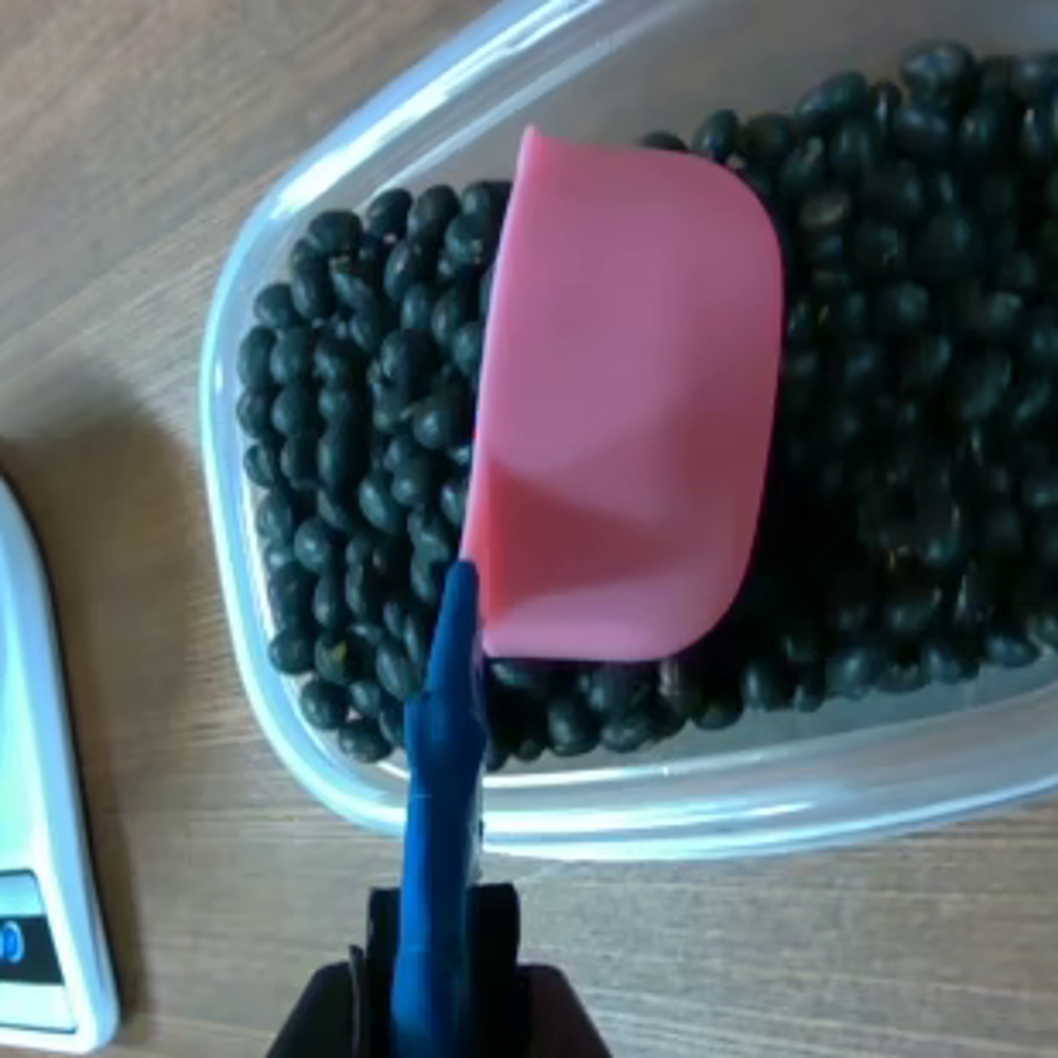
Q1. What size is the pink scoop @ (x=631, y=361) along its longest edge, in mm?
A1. approximately 65 mm

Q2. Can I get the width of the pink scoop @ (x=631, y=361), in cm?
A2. approximately 3.7 cm

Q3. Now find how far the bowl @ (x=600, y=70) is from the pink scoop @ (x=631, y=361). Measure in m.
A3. approximately 0.053 m

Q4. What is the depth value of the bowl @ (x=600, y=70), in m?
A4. approximately 0.159 m

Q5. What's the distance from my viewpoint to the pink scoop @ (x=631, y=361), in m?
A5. approximately 0.136 m

